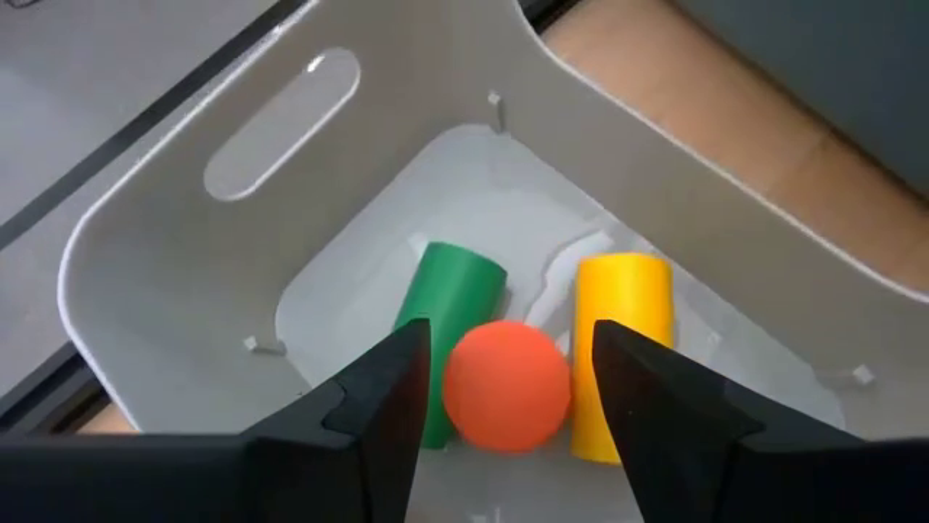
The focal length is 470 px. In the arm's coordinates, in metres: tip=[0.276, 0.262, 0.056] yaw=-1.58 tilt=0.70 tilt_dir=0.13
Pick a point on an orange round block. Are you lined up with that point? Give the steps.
Orange round block: pixel (507, 384)
Going straight down, the gripper lands at: (511, 348)
Gap right in the picture ≈ -0.002 m
Gap up in the picture ≈ -0.008 m
Picture right, in the arm's axes = (cos(yaw), sin(yaw)) = (cos(-1.58), sin(-1.58)) = (-0.009, -1.000)
Picture up, in the arm's axes = (-sin(yaw), cos(yaw)) = (1.000, -0.009)
Move = gap right · picture right + gap up · picture up = -0.002 · (-0.009, -1.000) + (-0.008) · (1.000, -0.009) = (-0.008, 0.002) m
Target = tip + move = (0.276, 0.262) + (-0.008, 0.002) = (0.268, 0.264) m
Length of the move = √((-0.008)² + 0.002²) = 0.008 m
Lined up (within 0.02 m)? 0.008 < 0.02, so yes
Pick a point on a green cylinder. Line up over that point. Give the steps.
Green cylinder: pixel (453, 311)
Going straight down, the gripper lands at: (511, 348)
Gap right in the picture ≈ -0.018 m
Gap up in the picture ≈ 0.017 m
Picture right, in the arm's axes = (cos(yaw), sin(yaw)) = (cos(-1.58), sin(-1.58)) = (-0.009, -1.000)
Picture up, in the arm's axes = (-sin(yaw), cos(yaw)) = (1.000, -0.009)
Move = gap right · picture right + gap up · picture up = -0.018 · (-0.009, -1.000) + 0.017 · (1.000, -0.009) = (0.017, 0.018) m
Target = tip + move = (0.276, 0.262) + (0.017, 0.018) = (0.293, 0.280) m
Length of the move = √(0.017² + 0.018²) = 0.025 m
Lined up already (within 0.02 m)? 0.025 ≥ 0.02, so no
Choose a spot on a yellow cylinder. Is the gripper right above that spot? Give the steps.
Yellow cylinder: pixel (626, 292)
Going straight down, the gripper lands at: (511, 348)
Gap right in the picture ≈ 0.032 m
Gap up in the picture ≈ 0.019 m
Picture right, in the arm's axes = (cos(yaw), sin(yaw)) = (cos(-1.58), sin(-1.58)) = (-0.009, -1.000)
Picture up, in the arm's axes = (-sin(yaw), cos(yaw)) = (1.000, -0.009)
Move = gap right · picture right + gap up · picture up = 0.032 · (-0.009, -1.000) + 0.019 · (1.000, -0.009) = (0.019, -0.032) m
Target = tip + move = (0.276, 0.262) + (0.019, -0.032) = (0.295, 0.230) m
Length of the move = √(0.019² + (-0.032)²) = 0.037 m
Lined up (within 0.02 m)? 0.037 ≥ 0.02, so no
